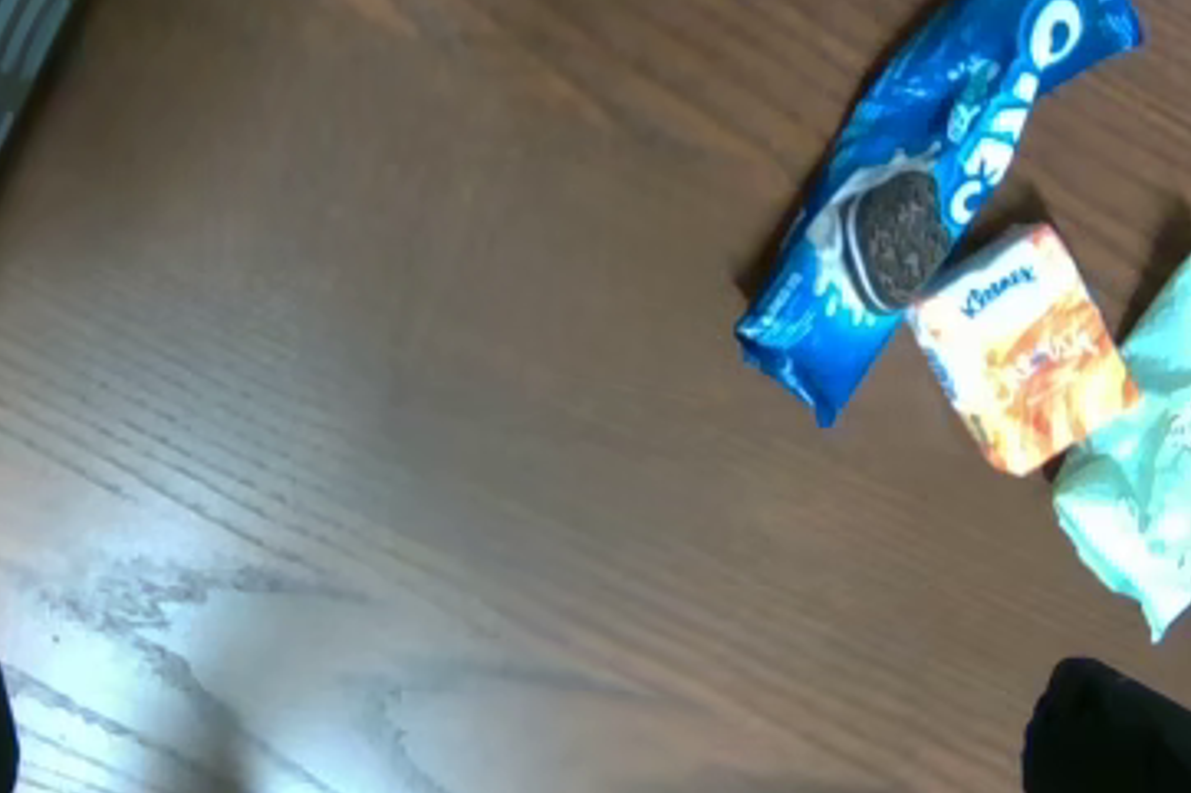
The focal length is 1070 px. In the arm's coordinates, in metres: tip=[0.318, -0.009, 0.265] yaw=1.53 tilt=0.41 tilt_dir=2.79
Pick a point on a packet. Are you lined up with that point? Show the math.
Packet: pixel (1044, 18)
Where the gripper would land: (402, 383)
Error right in the picture ≈ 0.202 m
Error up in the picture ≈ 0.122 m
Picture right, in the arm's axes = (cos(yaw), sin(yaw)) = (cos(1.53), sin(1.53)) = (0.041, 0.999)
Picture up, in the arm's axes = (-sin(yaw), cos(yaw)) = (-0.999, 0.041)
Move = error right × picture right + error up × picture up = 0.202 × (0.041, 0.999) + 0.122 × (-0.999, 0.041) = (-0.114, 0.207) m
Goal = tip + move = (0.318, -0.009) + (-0.114, 0.207) = (0.204, 0.198) m
Length of the move = √((-0.114)² + 0.207²) = 0.236 m
Lined up (within 0.02 m)? 0.236 ≥ 0.02, so no
